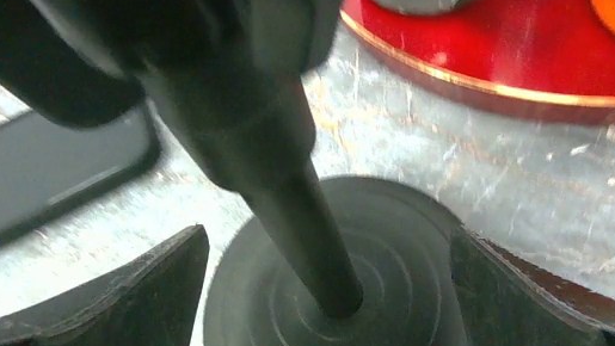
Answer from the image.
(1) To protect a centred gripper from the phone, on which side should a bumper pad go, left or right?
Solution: left
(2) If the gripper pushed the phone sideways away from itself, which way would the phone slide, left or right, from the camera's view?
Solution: left
